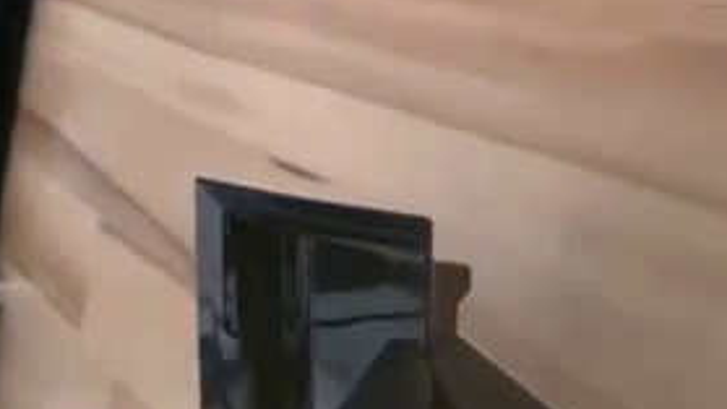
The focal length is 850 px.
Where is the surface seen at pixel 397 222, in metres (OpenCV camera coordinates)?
(0.005, 0.003, 0.118)

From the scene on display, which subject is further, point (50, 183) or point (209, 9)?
point (50, 183)

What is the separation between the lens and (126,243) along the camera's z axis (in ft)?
0.94

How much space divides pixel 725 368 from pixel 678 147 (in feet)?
0.12

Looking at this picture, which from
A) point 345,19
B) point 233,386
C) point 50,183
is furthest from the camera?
point 50,183

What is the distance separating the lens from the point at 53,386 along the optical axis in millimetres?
326

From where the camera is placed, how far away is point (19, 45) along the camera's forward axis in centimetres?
37.0

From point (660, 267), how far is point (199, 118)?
15.5cm

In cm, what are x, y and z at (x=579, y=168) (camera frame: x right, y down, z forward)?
(4.0, -0.7, 15.6)

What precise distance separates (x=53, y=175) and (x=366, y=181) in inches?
7.35

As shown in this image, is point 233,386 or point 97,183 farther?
point 97,183

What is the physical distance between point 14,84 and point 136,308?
151 millimetres

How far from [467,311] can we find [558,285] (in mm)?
23

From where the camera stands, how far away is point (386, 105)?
0.642ft

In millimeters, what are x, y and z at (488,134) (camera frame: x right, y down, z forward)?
(25, -14, 173)

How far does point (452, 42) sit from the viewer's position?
18.2 centimetres

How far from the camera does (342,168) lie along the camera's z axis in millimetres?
206

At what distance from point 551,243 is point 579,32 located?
0.04 m

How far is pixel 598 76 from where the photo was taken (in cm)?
15.5

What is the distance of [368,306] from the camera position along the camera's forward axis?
123 millimetres

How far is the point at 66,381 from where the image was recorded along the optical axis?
0.32m

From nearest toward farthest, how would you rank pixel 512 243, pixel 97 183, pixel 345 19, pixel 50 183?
pixel 512 243
pixel 345 19
pixel 97 183
pixel 50 183

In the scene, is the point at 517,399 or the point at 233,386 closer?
the point at 517,399
